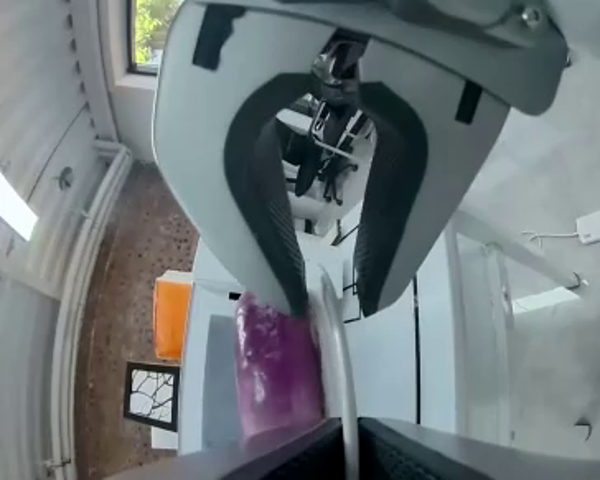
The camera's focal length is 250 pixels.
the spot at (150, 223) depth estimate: 286.3cm.
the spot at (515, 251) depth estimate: 38.8cm.
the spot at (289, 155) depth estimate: 266.9cm.
